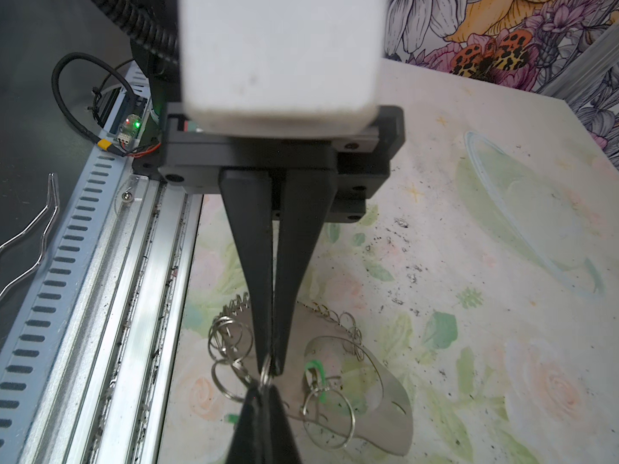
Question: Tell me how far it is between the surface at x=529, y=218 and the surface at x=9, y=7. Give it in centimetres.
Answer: 81.1

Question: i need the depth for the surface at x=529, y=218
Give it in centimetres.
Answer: 46.7

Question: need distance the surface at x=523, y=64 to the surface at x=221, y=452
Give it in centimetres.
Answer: 85.2

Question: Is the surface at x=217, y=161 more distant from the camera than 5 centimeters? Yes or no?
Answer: Yes

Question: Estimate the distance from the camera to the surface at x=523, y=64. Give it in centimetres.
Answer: 69.3

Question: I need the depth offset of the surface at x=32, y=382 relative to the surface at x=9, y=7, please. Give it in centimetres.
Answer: -17.7

